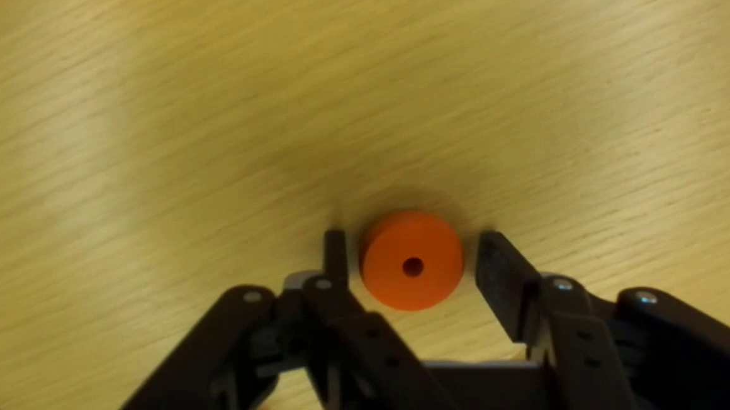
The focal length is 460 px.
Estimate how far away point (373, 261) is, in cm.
15.8
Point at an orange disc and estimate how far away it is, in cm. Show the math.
Location: (411, 246)
Opposite edges: (361, 260), (462, 260)
Span in pixels = 462 − 361 = 101 px
Actual span ≈ 3.5 cm
Distance = focal length × actual span ÷ span in pixels = 460 × 3.5 ÷ 101 = 15.9 cm
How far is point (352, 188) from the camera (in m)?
0.161
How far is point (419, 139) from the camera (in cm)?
15.5
